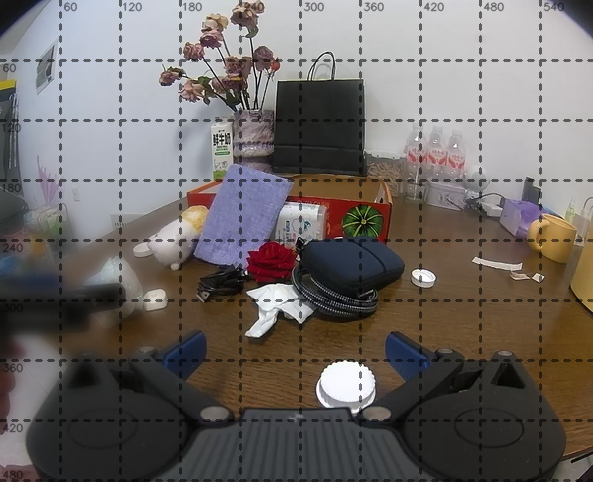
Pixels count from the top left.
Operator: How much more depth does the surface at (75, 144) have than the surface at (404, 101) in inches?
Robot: 16.8
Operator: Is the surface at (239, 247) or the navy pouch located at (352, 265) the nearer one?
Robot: navy pouch located at (352, 265)
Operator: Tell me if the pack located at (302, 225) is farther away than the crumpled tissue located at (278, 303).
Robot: Yes.
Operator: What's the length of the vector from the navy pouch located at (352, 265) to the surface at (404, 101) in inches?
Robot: 27.8
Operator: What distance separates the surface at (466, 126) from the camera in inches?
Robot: 25.5
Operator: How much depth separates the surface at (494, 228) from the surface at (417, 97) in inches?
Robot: 5.1
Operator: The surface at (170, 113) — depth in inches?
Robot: 35.5
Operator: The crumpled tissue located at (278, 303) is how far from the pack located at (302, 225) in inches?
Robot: 5.7
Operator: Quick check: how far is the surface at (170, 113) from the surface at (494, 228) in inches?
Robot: 46.2
